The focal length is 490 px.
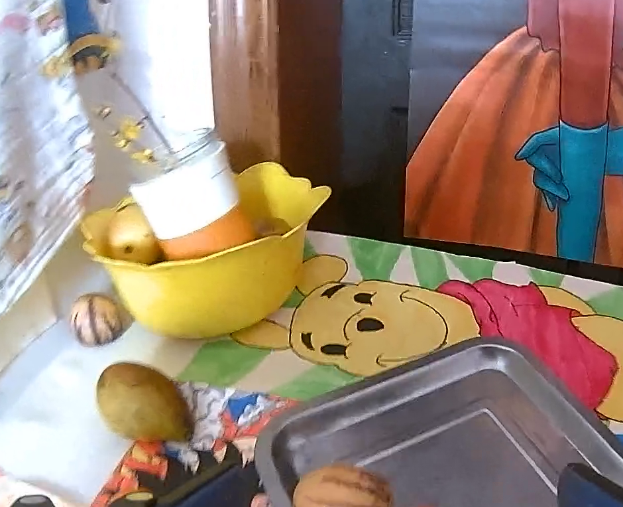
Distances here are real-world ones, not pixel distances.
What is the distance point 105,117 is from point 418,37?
1.413 ft

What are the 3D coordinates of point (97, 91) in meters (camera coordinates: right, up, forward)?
(-0.202, 0.156, 0.410)

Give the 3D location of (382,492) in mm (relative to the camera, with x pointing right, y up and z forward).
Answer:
(32, -115, 217)

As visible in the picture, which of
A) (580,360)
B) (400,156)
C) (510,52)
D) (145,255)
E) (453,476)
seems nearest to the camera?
(453,476)

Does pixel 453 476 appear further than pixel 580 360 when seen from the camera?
No

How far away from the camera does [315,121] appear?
0.623 metres

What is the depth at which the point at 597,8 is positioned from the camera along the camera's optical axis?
1.724ft

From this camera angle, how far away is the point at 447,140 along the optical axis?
0.681 m

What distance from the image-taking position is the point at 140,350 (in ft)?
1.360

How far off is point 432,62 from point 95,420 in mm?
593

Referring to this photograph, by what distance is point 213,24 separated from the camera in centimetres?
48.1

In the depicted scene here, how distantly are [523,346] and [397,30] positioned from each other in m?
0.497

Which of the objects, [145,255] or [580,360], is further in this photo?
[145,255]

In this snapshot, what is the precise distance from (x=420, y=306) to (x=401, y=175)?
33.5 centimetres

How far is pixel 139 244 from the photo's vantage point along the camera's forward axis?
0.407 metres

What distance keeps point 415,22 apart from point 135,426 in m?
0.595

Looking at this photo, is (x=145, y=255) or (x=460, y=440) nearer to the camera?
(x=460, y=440)

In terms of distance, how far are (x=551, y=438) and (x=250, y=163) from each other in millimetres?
416

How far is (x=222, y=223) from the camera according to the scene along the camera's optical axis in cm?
38.8

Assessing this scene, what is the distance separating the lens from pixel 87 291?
1.481 feet

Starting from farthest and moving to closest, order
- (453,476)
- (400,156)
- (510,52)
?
(400,156) > (510,52) > (453,476)

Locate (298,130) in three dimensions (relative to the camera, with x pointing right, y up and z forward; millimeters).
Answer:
(-19, 147, 574)

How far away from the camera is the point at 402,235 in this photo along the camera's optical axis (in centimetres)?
77.5
